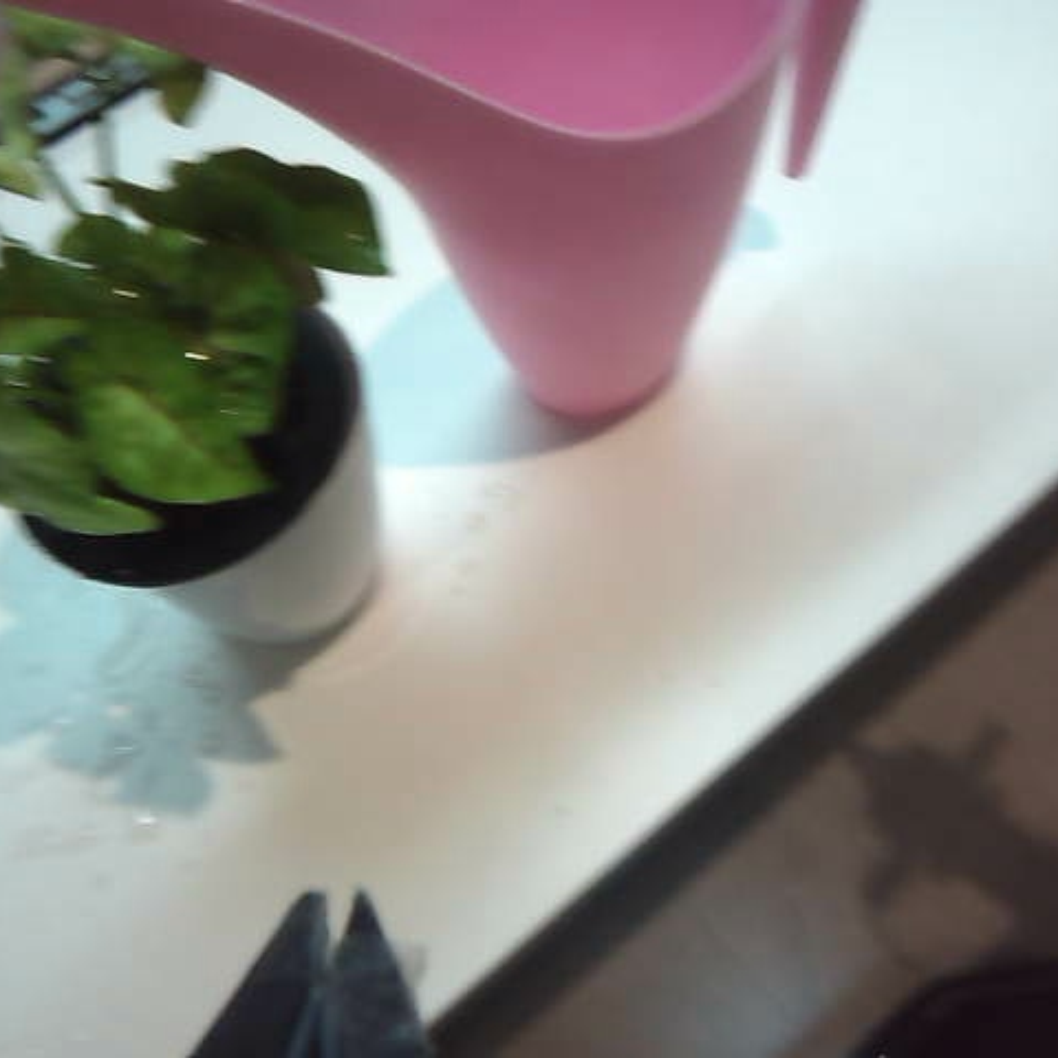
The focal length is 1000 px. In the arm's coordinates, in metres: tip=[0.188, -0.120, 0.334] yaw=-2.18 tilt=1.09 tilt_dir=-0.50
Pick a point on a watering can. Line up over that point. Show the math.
Watering can: at (574, 142)
Spot straight below the gripper: below the picture
Offset right in the picture ≈ 0.030 m
Offset up in the picture ≈ 0.239 m
Picture right, in the arm's axes = (cos(yaw), sin(yaw)) = (cos(-2.18), sin(-2.18)) = (-0.572, -0.820)
Picture up, in the arm's axes = (-sin(yaw), cos(yaw)) = (0.820, -0.572)
Move = offset right × picture right + offset up × picture up = 0.030 × (-0.572, -0.820) + 0.239 × (0.820, -0.572) = (0.179, -0.161) m
Target = tip + move = (0.188, -0.120) + (0.179, -0.161) = (0.367, -0.281) m
Length of the move = √(0.179² + (-0.161)²) = 0.241 m
Already lined up (within 0.02 m)? 0.241 ≥ 0.02, so no
